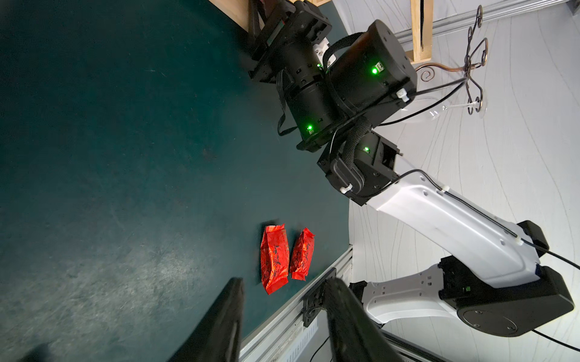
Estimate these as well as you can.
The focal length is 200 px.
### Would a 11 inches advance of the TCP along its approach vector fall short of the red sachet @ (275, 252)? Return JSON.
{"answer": false}

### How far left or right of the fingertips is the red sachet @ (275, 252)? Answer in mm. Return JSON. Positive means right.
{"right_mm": -19}

